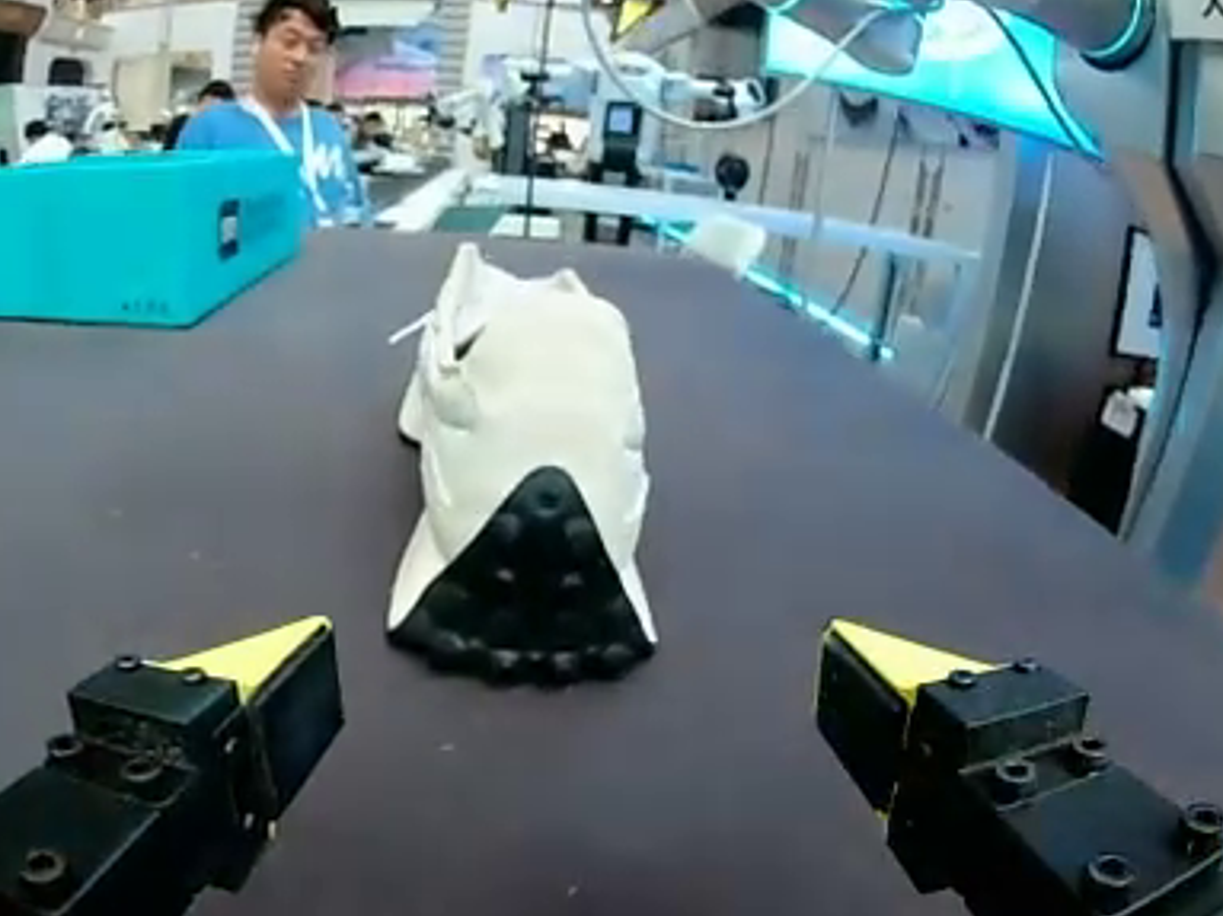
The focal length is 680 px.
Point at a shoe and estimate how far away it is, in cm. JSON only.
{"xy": [518, 442], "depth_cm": 18.5}
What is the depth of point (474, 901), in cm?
12.6
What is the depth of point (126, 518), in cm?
24.8
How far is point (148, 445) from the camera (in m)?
0.313
